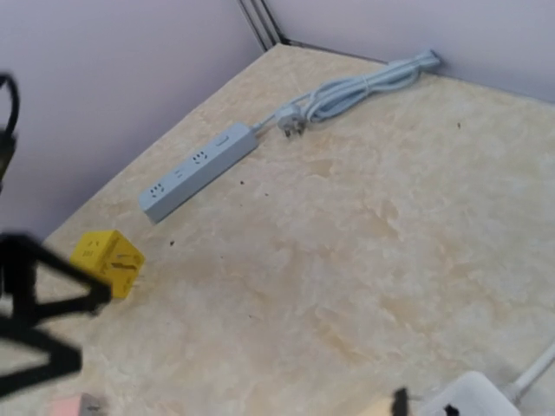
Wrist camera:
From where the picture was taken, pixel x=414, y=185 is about 16.5 in away.
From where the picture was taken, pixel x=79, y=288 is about 21.5 in away.
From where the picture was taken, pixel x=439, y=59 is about 20.2 in away.
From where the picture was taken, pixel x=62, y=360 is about 7.6 in away.
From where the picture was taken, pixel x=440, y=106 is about 18.9 in away.
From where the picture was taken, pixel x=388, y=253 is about 15.0 in away.
